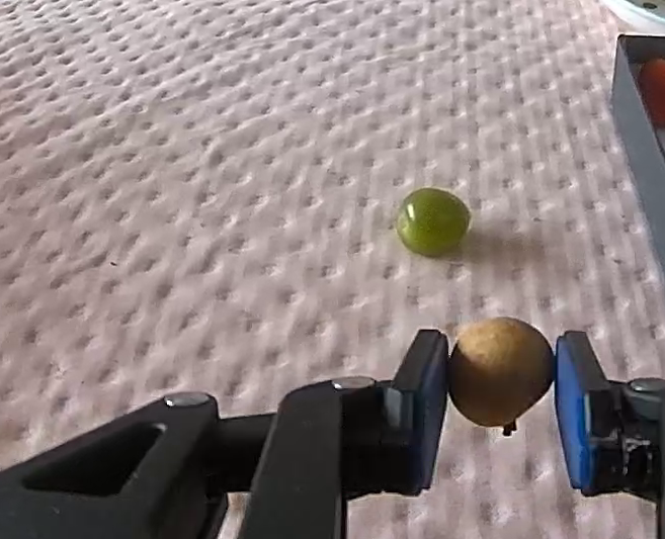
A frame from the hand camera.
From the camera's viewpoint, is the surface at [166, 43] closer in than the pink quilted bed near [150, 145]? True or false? False
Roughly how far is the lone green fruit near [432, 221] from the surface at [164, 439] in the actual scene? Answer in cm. 21.4 centimetres
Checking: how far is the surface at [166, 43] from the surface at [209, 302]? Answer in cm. 23.8 centimetres
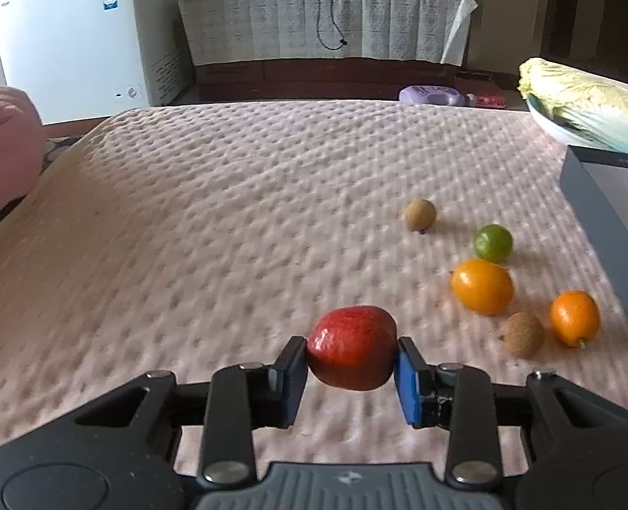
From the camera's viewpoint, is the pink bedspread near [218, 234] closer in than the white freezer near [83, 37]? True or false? True
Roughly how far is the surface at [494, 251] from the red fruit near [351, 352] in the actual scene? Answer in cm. 17.1 centimetres
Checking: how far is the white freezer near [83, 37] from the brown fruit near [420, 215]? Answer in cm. 175.8 centimetres
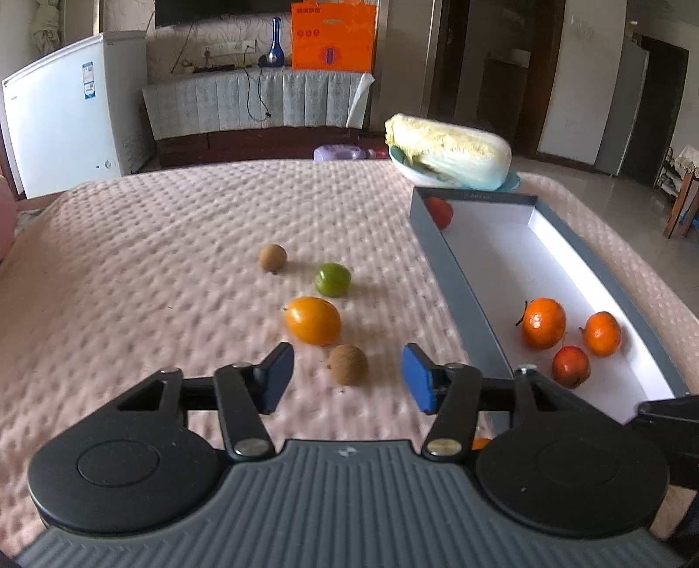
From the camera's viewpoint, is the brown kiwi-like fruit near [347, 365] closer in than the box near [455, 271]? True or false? True
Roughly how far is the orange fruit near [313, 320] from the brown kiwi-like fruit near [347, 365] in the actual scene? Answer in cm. 3.9 centimetres
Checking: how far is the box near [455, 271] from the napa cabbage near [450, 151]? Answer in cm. 25.1 centimetres
